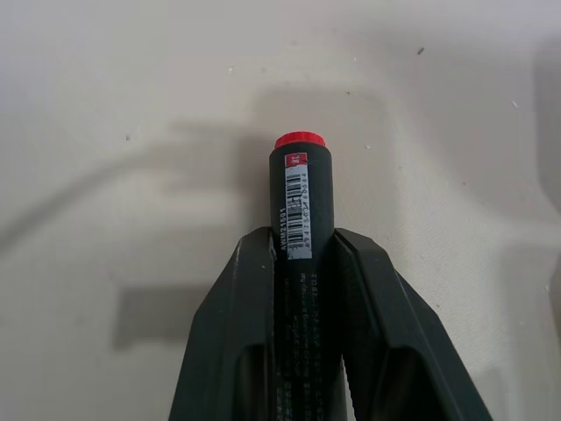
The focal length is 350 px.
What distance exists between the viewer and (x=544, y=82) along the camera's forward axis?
129 millimetres

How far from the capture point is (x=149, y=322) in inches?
3.81

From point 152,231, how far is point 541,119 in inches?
5.53

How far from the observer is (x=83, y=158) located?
10.6 cm

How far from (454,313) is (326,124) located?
0.236 ft

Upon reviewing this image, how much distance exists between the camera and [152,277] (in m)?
0.100

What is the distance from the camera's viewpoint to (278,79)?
0.119 meters

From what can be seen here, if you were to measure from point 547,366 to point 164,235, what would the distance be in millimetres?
120

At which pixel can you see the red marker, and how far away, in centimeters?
[299, 202], 9.0 centimeters

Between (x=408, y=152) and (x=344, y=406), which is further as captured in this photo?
(x=408, y=152)

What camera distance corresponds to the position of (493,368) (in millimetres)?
99

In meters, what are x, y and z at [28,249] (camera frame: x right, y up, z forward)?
(-0.074, -0.011, 0.099)

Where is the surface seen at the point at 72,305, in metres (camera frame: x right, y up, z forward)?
(-0.059, -0.027, 0.096)

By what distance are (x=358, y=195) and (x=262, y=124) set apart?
0.040 m

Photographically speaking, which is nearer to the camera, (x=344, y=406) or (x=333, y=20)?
(x=344, y=406)

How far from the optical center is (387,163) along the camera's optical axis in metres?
0.115

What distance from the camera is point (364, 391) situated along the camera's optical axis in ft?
0.223
